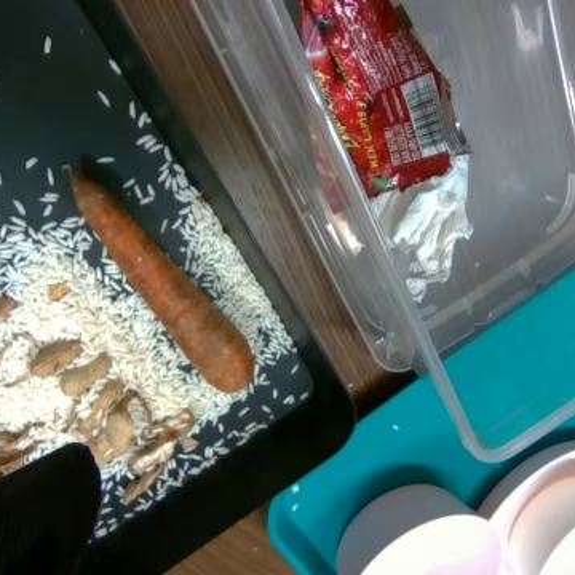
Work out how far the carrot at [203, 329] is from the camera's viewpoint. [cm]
24.4 centimeters
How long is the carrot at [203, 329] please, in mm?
125 millimeters
